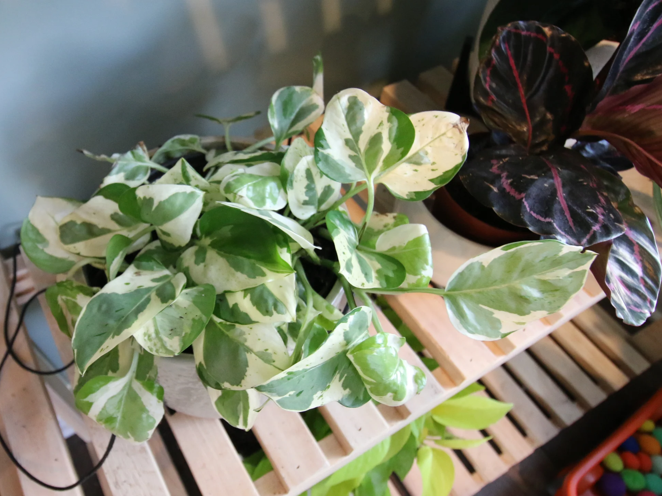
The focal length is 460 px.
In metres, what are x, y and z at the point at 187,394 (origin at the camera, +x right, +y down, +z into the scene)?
(-0.14, 0.15, 0.45)

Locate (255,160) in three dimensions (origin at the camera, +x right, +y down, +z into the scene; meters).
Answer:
(-0.07, -0.08, 0.42)

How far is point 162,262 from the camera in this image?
379mm

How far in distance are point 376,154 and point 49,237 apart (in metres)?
0.29

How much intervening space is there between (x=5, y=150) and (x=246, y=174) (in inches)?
14.3

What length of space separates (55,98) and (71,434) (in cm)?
87

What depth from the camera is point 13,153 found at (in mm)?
533

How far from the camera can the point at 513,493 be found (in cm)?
106

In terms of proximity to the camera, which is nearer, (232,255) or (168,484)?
(232,255)

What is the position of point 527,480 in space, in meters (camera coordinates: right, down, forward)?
(0.45, 0.53, 1.08)

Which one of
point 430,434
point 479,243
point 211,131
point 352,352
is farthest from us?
point 430,434

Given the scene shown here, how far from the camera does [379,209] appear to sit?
688 mm

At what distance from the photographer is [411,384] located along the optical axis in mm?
368

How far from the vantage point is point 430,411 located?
0.81 meters

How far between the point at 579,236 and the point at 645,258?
0.11 m

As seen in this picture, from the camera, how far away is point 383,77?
83cm

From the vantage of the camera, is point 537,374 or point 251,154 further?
point 537,374

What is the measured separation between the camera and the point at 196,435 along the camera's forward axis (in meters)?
0.52

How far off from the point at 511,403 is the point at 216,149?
0.63 meters

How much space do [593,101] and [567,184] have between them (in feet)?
0.34

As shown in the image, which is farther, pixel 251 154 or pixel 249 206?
pixel 251 154

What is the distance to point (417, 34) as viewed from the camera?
79 cm

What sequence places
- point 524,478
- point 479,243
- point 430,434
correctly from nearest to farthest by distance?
point 479,243
point 430,434
point 524,478
